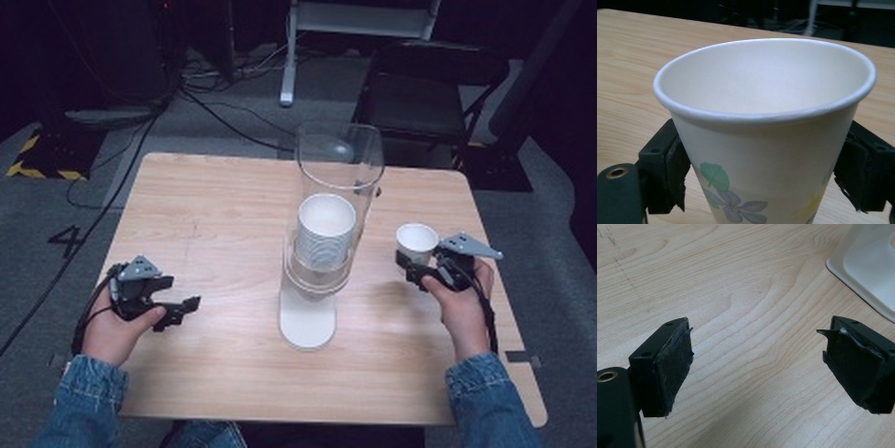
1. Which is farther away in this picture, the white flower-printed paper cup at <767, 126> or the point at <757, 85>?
the point at <757, 85>
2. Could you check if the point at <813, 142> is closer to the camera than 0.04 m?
no
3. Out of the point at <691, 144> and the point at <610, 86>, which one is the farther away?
the point at <610, 86>
